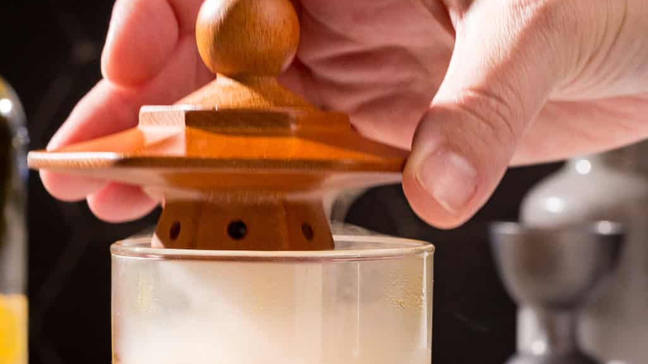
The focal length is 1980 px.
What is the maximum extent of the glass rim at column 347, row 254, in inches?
3.2

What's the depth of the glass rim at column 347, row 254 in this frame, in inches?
19.1

